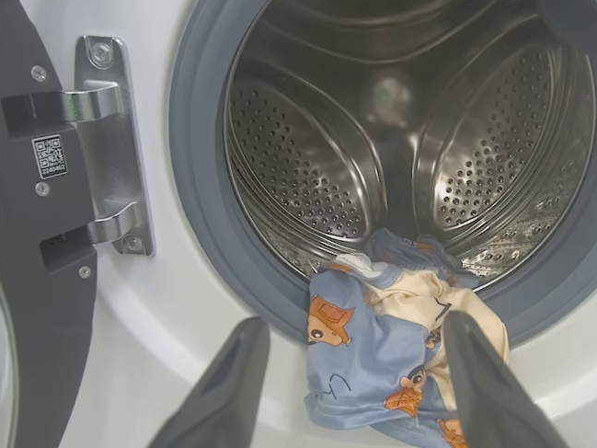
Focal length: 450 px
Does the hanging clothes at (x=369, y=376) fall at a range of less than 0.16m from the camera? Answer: No.
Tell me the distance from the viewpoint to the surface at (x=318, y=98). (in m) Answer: Estimated at 0.627m.
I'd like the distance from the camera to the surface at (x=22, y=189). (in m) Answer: The camera is 0.244m from the surface at (x=22, y=189).
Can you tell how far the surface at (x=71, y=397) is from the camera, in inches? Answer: About 11.9in from the camera.
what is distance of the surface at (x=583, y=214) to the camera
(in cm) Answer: 32.1cm from the camera.
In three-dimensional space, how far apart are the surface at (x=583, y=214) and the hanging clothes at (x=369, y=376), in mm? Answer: Roughly 208mm in a straight line.
